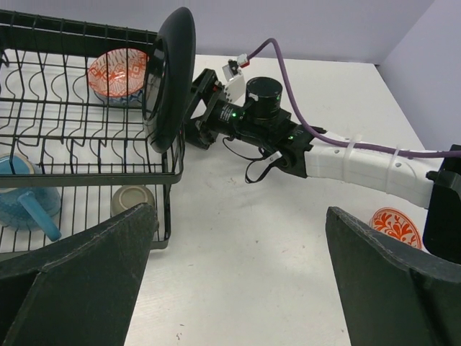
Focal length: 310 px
Moving straight along its axis, the tool tip reaches the level of the light-blue mug after 13.6 cm.
The lateral correction needed for the light-blue mug is to the left.
